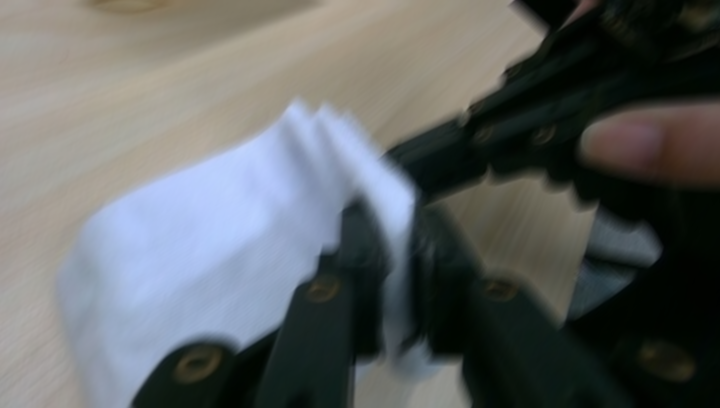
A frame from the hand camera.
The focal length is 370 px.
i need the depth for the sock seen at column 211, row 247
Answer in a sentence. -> The distance between the lens and the sock seen at column 211, row 247 is 10.9 centimeters.
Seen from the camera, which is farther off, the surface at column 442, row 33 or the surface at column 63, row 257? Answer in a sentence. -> In terms of distance to the camera, between the surface at column 442, row 33 and the surface at column 63, row 257 the larger belongs to the surface at column 442, row 33.
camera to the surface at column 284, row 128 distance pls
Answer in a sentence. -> The surface at column 284, row 128 appears at a camera distance of 15.9 centimeters.
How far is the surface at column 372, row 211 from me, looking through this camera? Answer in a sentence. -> From where the picture was taken, the surface at column 372, row 211 is about 9.9 centimeters away.
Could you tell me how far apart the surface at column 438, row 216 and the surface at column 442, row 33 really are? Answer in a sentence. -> Measured in 3D, the distance from the surface at column 438, row 216 to the surface at column 442, row 33 is 21.7 centimeters.
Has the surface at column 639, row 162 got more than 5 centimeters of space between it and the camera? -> Yes.
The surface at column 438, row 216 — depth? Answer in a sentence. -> The picture puts the surface at column 438, row 216 at a depth of 9.2 centimeters.
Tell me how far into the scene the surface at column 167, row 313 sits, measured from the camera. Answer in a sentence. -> The estimated depth of the surface at column 167, row 313 from the camera is 9.2 centimeters.
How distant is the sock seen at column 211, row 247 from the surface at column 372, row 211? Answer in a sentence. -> The sock seen at column 211, row 247 lies at a distance from the surface at column 372, row 211 of about 4.9 centimeters.
